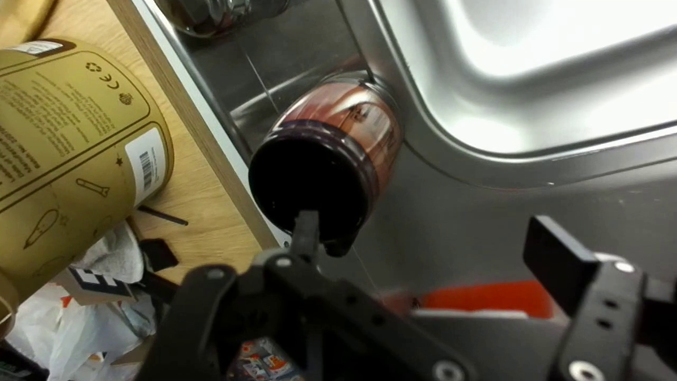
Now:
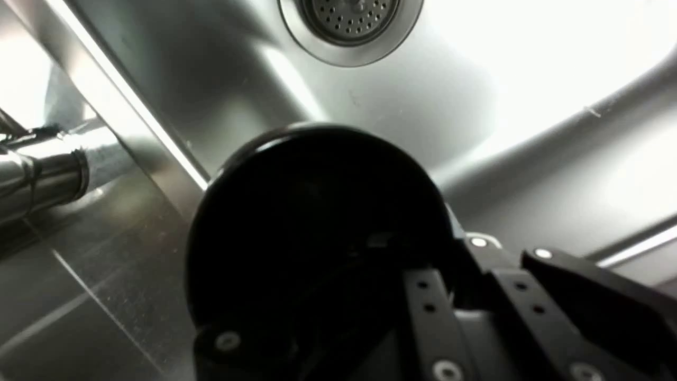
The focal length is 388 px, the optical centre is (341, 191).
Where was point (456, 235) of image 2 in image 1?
on the gripper
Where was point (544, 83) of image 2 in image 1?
out of view
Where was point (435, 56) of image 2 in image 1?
out of view
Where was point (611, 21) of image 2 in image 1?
out of view
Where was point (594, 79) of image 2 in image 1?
out of view
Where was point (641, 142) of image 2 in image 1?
out of view
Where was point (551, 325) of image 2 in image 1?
on the gripper
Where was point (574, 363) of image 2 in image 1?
on the gripper
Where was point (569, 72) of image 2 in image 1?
out of view
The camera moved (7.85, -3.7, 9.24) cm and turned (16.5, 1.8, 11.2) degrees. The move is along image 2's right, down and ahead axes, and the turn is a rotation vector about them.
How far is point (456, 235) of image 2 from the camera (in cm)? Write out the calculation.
Match in image 1: it moves with the camera, so can't triangulate
Estimated depth ~ 13.8 cm
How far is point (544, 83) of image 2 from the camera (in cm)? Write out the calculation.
Match in image 1: out of view, so can't triangulate
Estimated depth ~ 30.6 cm
